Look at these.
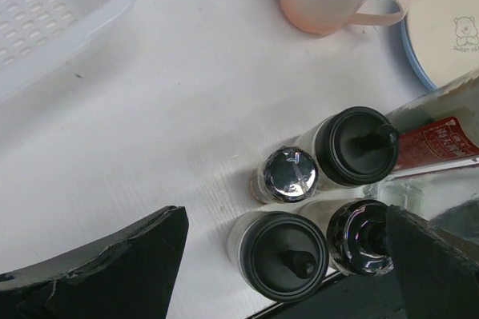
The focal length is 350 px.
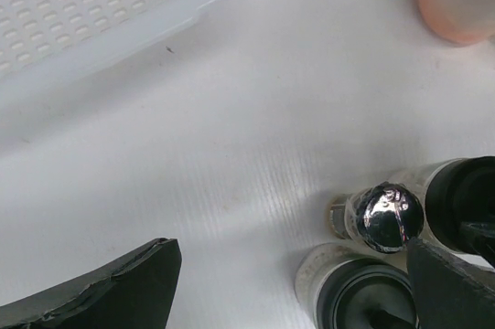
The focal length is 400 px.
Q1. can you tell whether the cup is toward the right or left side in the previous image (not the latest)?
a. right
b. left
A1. a

